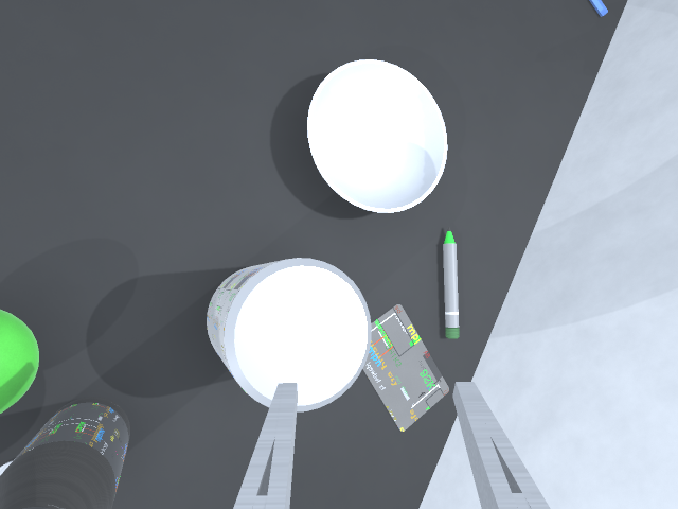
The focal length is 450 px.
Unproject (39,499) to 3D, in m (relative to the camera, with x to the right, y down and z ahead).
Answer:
(-0.109, 0.090, 0.163)

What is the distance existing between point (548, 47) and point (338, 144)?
249 mm

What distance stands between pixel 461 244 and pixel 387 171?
0.299 feet

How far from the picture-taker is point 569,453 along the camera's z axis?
0.62m

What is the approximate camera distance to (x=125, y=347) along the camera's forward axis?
28.3cm

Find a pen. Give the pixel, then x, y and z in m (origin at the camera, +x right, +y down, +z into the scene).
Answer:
(450, 286), at (0.091, 0.026, 0.361)

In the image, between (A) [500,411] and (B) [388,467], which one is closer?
(B) [388,467]

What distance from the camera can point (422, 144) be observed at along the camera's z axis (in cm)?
35.4

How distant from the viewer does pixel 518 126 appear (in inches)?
16.12

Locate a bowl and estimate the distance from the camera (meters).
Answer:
(377,136), 0.352 meters

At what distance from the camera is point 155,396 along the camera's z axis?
288 mm

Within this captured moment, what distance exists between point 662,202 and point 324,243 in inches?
25.35

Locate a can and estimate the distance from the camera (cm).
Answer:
(291,330), 21.0 cm

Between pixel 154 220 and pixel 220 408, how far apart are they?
0.440ft

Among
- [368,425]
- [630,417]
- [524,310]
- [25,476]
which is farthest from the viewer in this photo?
[524,310]

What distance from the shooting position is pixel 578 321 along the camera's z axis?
2.369 feet

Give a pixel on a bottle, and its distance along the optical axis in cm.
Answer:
[70, 459], 18.4 cm

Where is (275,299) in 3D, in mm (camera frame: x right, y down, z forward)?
(-29, 21, 208)

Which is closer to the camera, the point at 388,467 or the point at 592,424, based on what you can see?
the point at 388,467

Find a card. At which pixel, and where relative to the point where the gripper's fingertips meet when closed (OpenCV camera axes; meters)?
(403, 369), offset (0.042, 0.059, 0.246)

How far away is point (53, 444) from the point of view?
0.633ft

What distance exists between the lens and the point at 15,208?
0.27 metres
